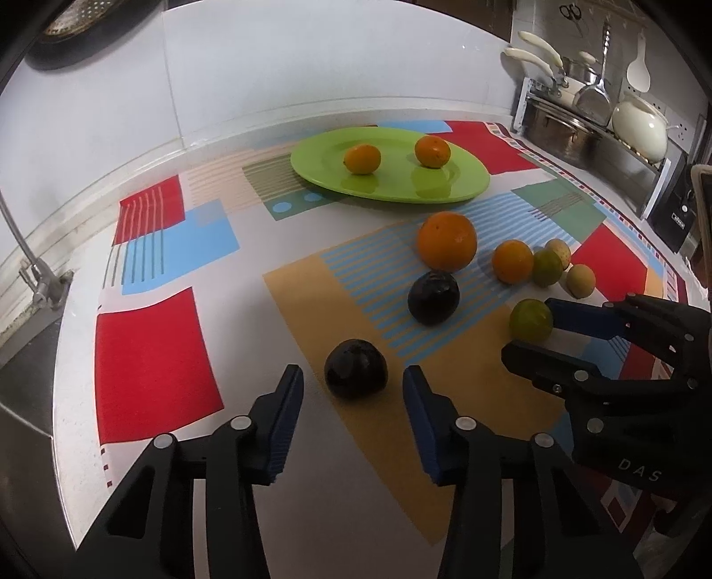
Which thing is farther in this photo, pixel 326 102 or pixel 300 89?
pixel 326 102

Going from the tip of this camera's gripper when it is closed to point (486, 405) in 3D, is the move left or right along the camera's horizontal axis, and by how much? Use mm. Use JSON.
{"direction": "right", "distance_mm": 69}

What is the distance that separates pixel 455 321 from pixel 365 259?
7.3 centimetres

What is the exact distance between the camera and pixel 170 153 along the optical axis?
24.6cm

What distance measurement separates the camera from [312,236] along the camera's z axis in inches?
7.91

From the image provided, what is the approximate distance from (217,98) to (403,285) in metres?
0.316

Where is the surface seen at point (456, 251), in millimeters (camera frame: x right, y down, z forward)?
(63, -31, 157)

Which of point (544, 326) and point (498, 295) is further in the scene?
point (498, 295)

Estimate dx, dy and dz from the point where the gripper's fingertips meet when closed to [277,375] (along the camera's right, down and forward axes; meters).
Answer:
(-0.038, 0.002, 0.001)

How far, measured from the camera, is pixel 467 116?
427 millimetres

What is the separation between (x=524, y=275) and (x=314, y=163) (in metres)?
0.224

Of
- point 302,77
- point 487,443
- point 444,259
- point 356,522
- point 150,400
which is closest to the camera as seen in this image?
point 487,443

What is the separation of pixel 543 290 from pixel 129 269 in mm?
332

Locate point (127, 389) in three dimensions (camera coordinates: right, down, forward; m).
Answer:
(-0.130, 0.050, 0.112)

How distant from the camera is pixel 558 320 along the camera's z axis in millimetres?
137

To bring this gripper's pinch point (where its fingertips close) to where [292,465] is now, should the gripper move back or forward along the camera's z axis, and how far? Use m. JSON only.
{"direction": "back", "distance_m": 0.027}

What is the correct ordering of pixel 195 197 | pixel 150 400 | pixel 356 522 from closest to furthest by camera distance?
pixel 356 522 < pixel 150 400 < pixel 195 197

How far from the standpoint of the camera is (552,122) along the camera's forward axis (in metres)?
0.388

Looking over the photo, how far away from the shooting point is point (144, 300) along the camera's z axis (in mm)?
157

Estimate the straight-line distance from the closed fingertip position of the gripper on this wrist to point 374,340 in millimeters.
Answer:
24

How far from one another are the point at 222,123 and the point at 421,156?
25.0 cm

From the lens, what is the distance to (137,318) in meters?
0.145

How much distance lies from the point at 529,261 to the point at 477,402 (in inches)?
4.10

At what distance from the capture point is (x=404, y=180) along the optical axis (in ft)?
0.840

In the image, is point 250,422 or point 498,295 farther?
point 498,295

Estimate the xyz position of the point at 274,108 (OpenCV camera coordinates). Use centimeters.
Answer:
(-10.4, -25.6, 28.5)

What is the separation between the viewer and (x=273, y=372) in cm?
13.3
